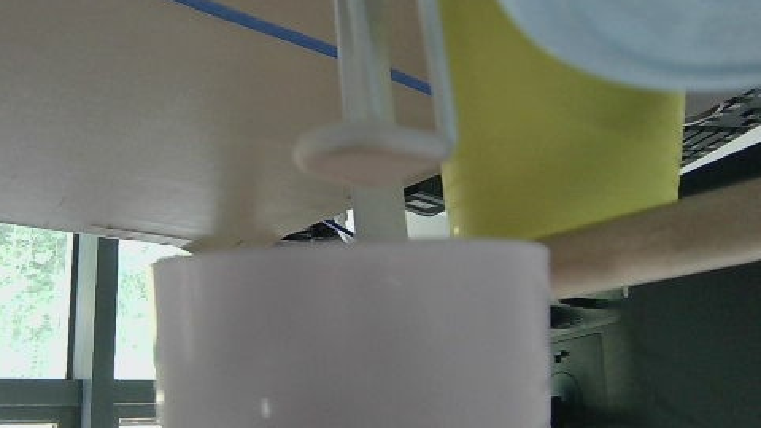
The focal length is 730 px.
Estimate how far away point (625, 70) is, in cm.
8.6
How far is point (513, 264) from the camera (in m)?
0.100
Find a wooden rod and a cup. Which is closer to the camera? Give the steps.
Wooden rod: pixel (741, 223), depth ≈ 12.3 cm
Cup: pixel (356, 390), depth ≈ 8.9 cm
Compare the depths: 8.9 < 12.3
Closer to the camera: cup
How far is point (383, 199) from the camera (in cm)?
18.8
